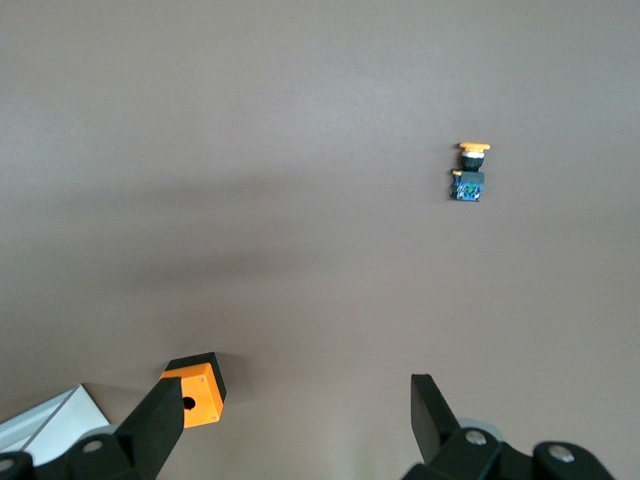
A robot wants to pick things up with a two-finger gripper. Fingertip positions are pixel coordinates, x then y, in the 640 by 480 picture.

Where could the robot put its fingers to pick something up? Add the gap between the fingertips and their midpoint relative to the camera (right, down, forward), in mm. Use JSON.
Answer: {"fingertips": [[445, 169], [486, 174]], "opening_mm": 60, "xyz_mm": [200, -97, 536]}

